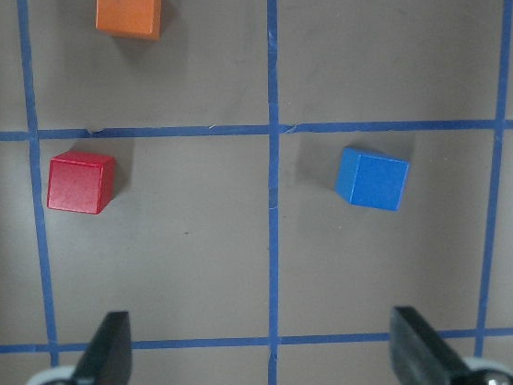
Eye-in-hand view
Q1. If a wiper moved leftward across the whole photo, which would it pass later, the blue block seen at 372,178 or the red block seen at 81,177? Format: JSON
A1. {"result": "the red block"}

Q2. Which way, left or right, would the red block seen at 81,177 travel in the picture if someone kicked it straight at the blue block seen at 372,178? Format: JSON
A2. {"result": "right"}

